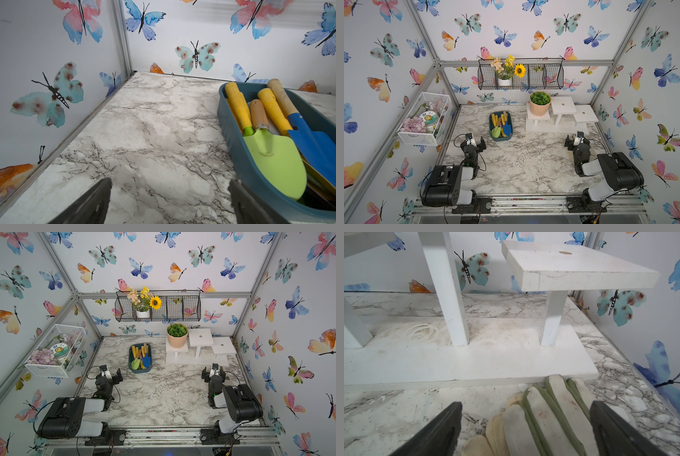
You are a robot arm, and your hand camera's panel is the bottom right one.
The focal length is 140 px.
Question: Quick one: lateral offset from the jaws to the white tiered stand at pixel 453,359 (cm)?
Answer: 11.3 cm left.

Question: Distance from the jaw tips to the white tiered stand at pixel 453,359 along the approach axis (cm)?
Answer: 11.7 cm.

